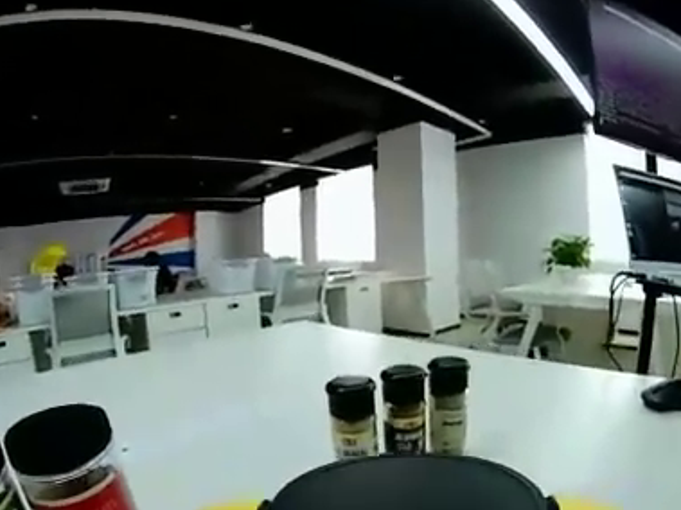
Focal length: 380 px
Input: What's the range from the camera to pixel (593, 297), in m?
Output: 1.682 m or so.
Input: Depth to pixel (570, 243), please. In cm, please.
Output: Maybe 240.0 cm.
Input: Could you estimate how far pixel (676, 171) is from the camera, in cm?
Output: Depth: 268.3 cm.
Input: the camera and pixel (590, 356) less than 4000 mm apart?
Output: yes
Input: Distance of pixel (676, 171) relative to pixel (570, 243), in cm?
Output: approx 191.0 cm
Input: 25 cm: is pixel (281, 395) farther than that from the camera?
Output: yes
